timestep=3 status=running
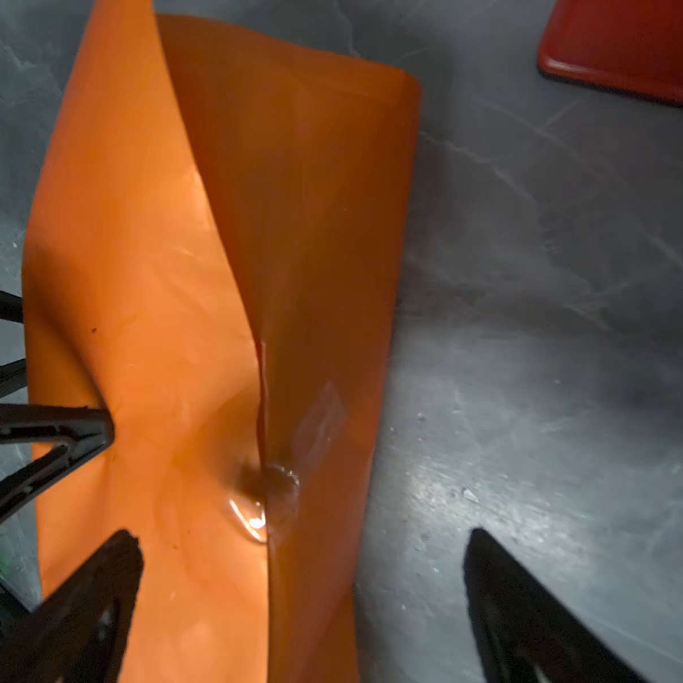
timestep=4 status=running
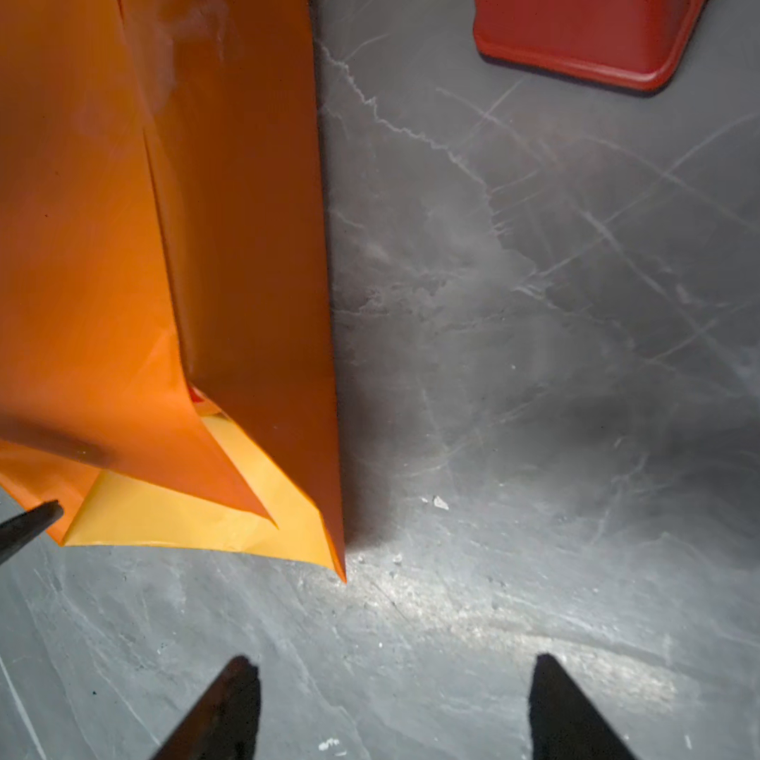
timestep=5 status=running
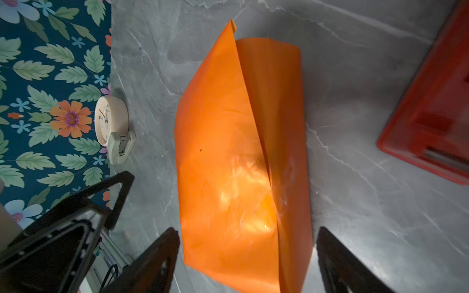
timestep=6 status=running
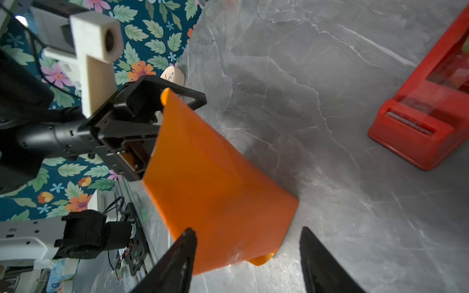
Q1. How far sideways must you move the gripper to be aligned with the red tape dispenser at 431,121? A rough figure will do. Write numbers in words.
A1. right: fourteen centimetres

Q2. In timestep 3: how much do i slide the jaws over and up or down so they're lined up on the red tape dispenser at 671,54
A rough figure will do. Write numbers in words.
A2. right: ten centimetres; up: ten centimetres

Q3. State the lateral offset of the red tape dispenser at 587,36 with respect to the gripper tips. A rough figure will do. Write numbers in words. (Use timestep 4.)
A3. right: six centimetres

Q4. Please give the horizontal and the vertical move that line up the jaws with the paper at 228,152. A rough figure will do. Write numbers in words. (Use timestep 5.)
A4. left: one centimetre; up: two centimetres

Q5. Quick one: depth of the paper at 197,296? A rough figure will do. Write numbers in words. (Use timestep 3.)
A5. ten centimetres

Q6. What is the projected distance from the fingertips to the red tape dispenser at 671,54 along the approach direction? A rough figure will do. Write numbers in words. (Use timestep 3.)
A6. six centimetres

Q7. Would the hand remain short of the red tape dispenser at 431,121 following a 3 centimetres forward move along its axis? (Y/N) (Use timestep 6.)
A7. Y

